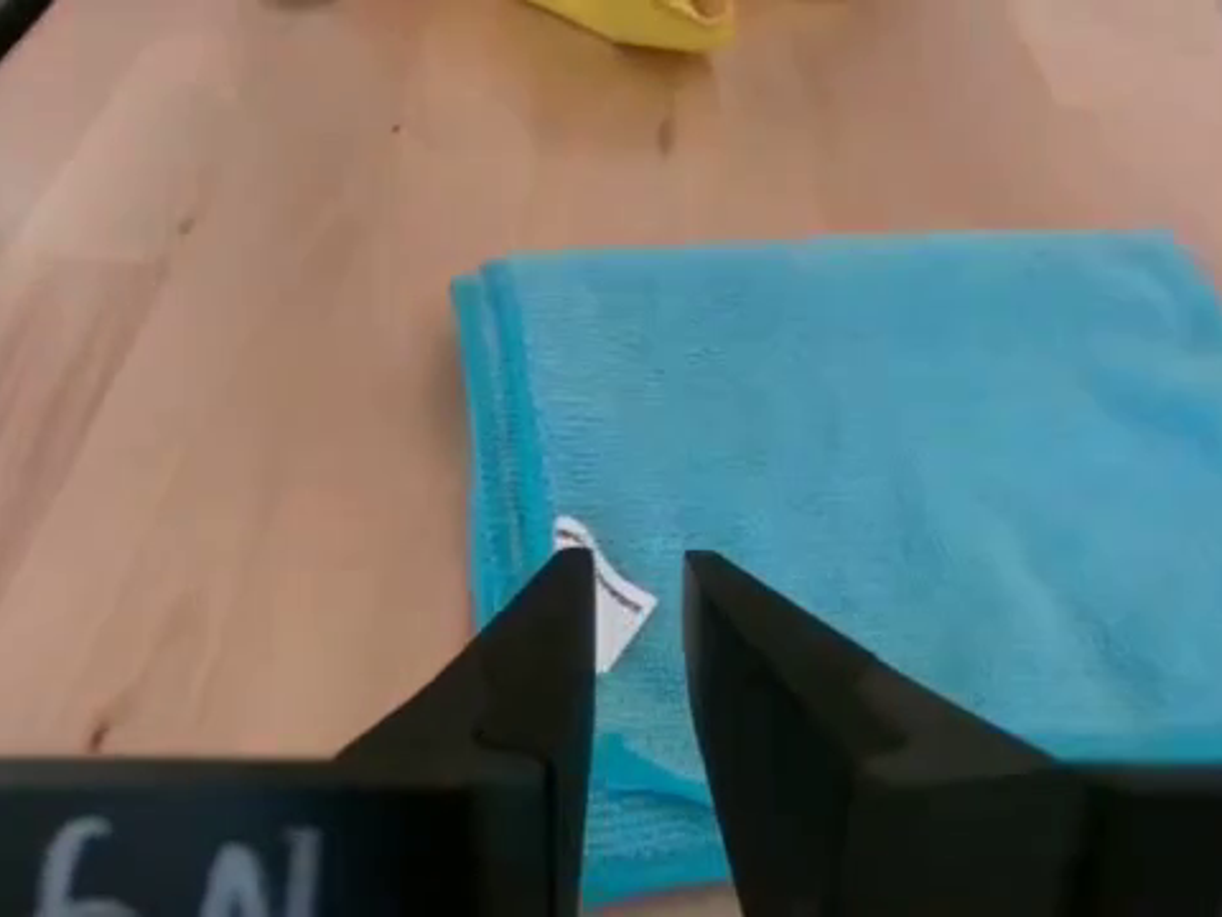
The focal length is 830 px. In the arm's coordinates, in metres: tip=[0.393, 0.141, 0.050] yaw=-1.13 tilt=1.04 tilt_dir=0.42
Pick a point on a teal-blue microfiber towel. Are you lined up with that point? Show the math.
Teal-blue microfiber towel: pixel (973, 429)
Going straight down, the gripper lands at: (608, 742)
Error right in the image ≈ 0.092 m
Error up in the image ≈ 0.078 m
Image right, in the arm's axes = (cos(yaw), sin(yaw)) = (cos(-1.13), sin(-1.13)) = (0.427, -0.904)
Image up, in the arm's axes = (-sin(yaw), cos(yaw)) = (0.904, 0.427)
Move = error right × image right + error up × image up = 0.092 × (0.427, -0.904) + 0.078 × (0.904, 0.427) = (0.110, -0.050) m
New position = tip + move = (0.393, 0.141) + (0.110, -0.050) = (0.503, 0.091) m
Distance to move = √(0.110² + (-0.050)²) = 0.121 m
Lined up (within 0.02 m)? 0.121 ≥ 0.02, so no
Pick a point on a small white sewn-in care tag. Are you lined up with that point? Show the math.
Small white sewn-in care tag: pixel (627, 602)
Going straight down, the gripper lands at: (608, 742)
Error right in the image ≈ 0.004 m
Error up in the image ≈ 0.028 m
Image right, in the arm's axes = (cos(yaw), sin(yaw)) = (cos(-1.13), sin(-1.13)) = (0.427, -0.904)
Image up, in the arm's axes = (-sin(yaw), cos(yaw)) = (0.904, 0.427)
Move = error right × image right + error up × image up = 0.004 × (0.427, -0.904) + 0.028 × (0.904, 0.427) = (0.027, 0.008) m
New position = tip + move = (0.393, 0.141) + (0.027, 0.008) = (0.420, 0.149) m
Distance to move = √(0.027² + 0.008²) = 0.028 m
Lined up (within 0.02 m)? 0.028 ≥ 0.02, so no
